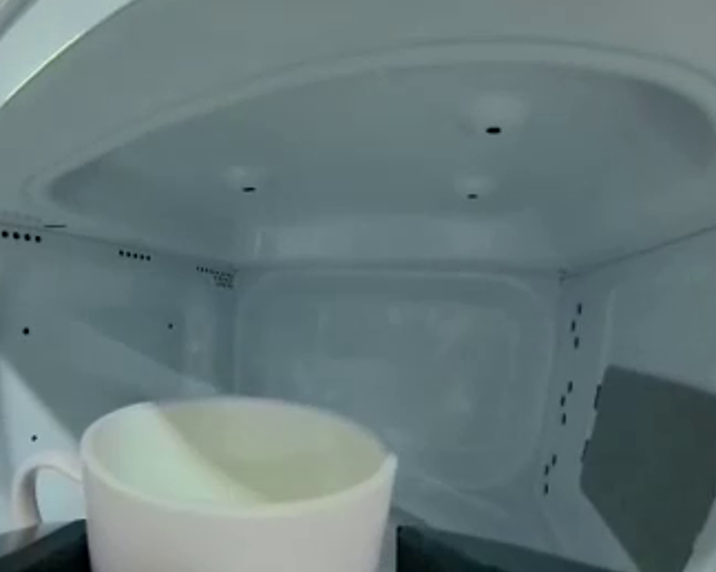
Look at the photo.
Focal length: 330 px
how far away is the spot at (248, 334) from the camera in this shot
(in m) roughly 0.323 metres
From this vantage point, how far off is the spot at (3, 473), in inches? roughly 3.5 inches
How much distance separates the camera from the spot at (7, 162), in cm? roughly 6.3 centimetres
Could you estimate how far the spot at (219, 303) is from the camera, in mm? roughly 303 millimetres
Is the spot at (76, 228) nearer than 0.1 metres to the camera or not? no
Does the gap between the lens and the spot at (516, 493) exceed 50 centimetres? no
